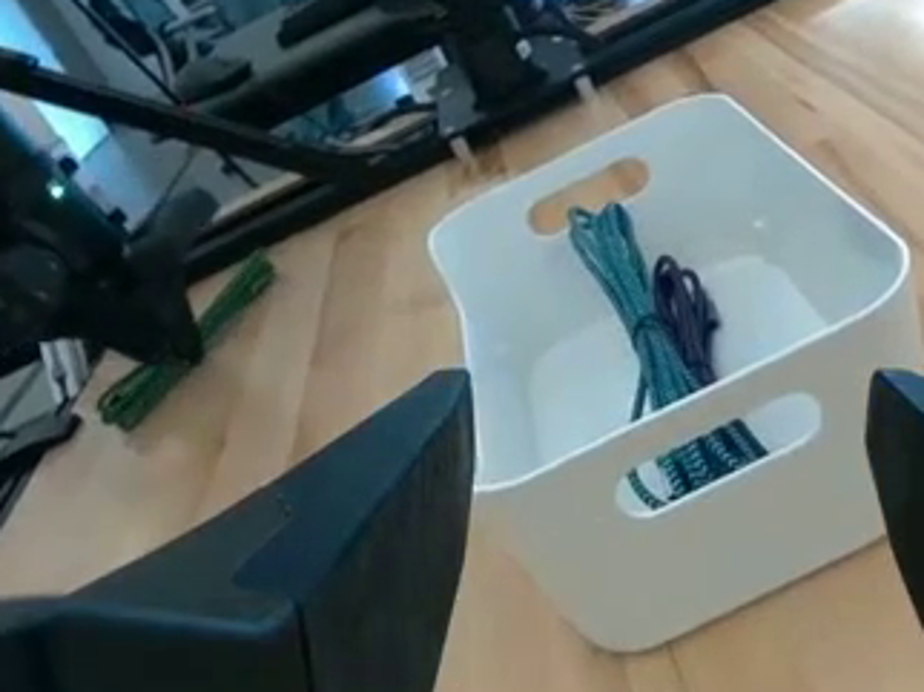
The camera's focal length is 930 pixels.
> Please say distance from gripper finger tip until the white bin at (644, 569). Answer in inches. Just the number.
6.8
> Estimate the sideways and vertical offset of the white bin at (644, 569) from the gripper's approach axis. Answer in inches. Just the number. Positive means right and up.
0.1, -4.9
